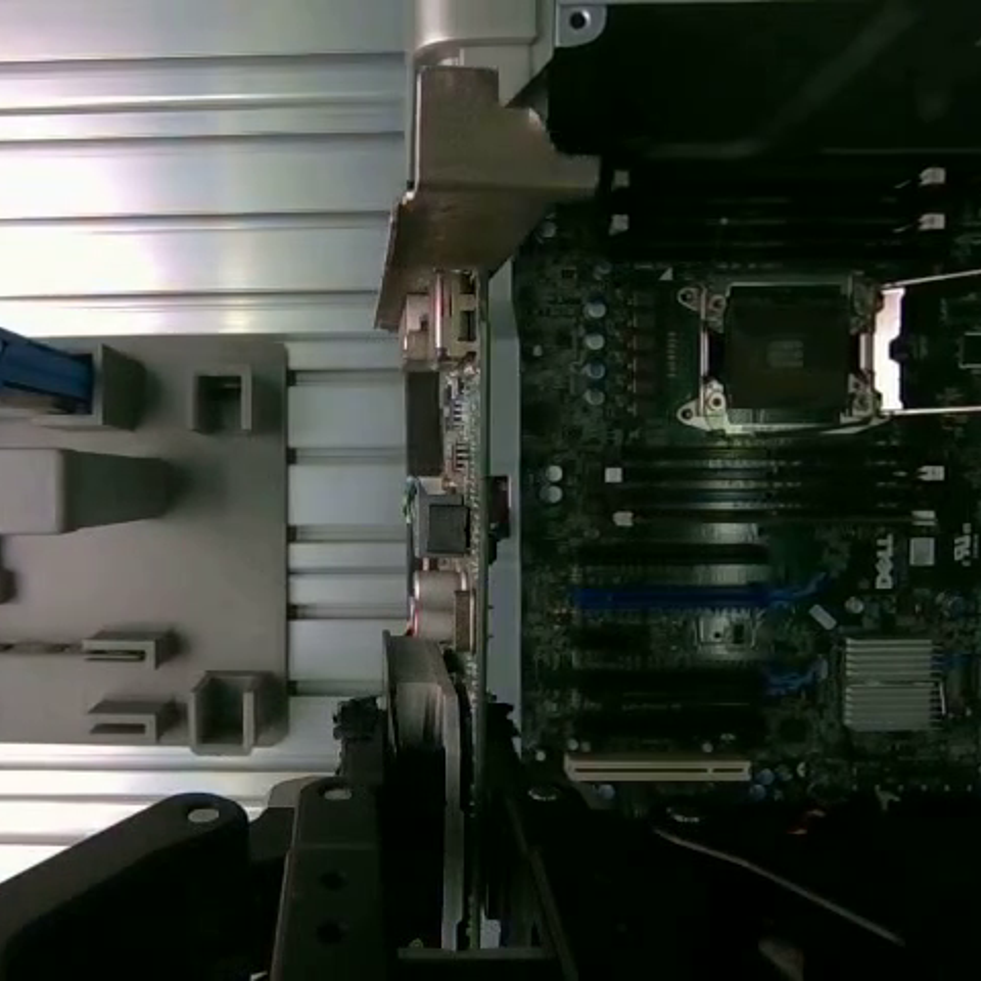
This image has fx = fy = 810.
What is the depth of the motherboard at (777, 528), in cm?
38.9
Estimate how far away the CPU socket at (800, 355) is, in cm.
37.4
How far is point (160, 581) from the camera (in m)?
0.408
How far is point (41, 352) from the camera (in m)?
0.322
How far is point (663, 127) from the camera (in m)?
0.351
